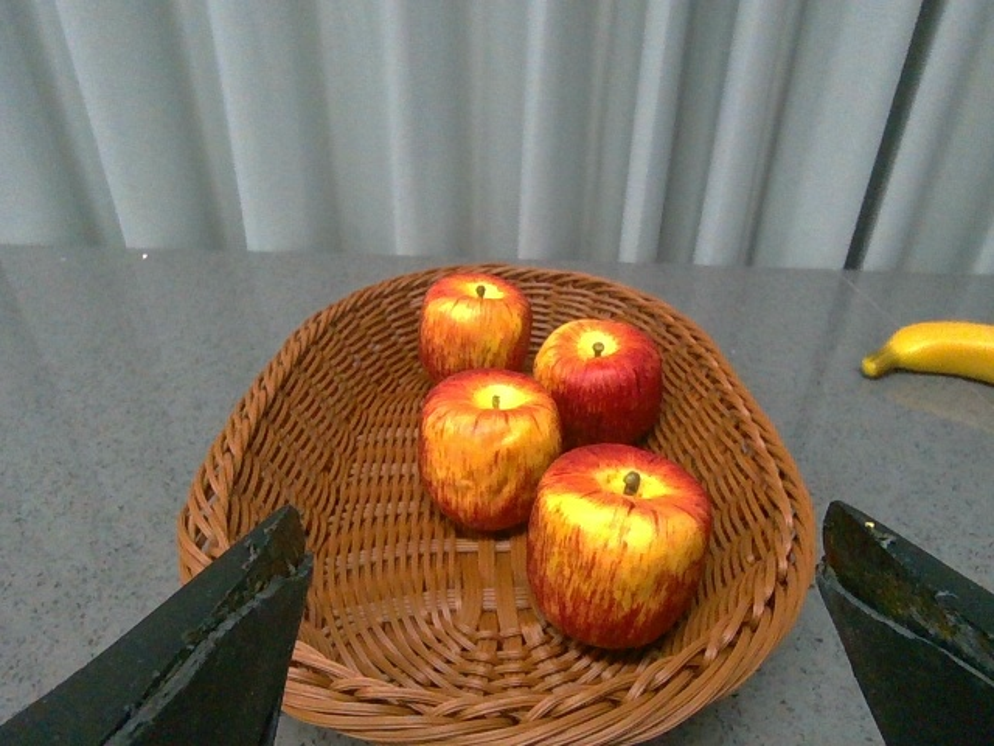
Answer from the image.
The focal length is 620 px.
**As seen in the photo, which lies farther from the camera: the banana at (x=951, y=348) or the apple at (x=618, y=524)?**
The banana is more distant.

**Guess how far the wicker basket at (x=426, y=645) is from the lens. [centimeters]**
I'd estimate 23.6cm.

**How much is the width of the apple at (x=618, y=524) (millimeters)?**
Somewhere near 62mm.

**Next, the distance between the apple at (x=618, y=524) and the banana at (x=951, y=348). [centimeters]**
About 38.3cm.

